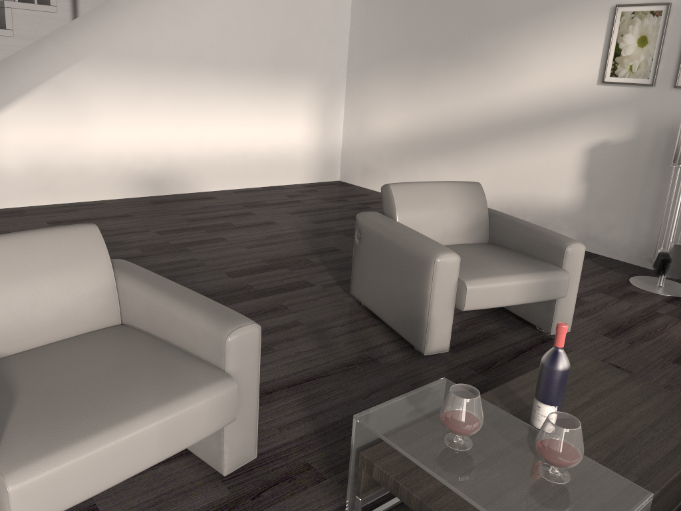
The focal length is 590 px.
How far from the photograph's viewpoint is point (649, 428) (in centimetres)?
192

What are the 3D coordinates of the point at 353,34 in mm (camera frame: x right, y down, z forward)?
(149, -2264, 6750)

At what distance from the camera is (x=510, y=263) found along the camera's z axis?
299cm

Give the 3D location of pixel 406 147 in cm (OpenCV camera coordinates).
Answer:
(71, -91, 632)

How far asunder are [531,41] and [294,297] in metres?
3.19

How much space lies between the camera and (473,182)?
3558mm

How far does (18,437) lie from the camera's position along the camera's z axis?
140 centimetres

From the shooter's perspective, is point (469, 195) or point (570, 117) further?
point (570, 117)

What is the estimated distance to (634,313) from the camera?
359cm

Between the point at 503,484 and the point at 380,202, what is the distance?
482 cm

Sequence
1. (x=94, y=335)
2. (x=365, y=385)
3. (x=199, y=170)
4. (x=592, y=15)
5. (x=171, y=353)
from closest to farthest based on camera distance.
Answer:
(x=171, y=353)
(x=94, y=335)
(x=365, y=385)
(x=592, y=15)
(x=199, y=170)

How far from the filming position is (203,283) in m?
3.60

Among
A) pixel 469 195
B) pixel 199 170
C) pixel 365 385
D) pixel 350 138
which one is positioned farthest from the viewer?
pixel 350 138

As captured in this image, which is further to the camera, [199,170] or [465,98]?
[199,170]

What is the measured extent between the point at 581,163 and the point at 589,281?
1.17 m

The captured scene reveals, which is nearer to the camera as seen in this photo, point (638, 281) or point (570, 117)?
point (638, 281)

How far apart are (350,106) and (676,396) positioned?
17.5 feet

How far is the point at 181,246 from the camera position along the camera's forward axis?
4272mm

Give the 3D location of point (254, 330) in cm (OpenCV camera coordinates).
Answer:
(-27, 30, 183)

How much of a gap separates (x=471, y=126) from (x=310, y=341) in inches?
135

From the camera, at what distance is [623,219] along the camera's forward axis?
463 cm

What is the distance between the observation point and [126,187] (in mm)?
5572

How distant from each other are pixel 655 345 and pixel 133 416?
109 inches
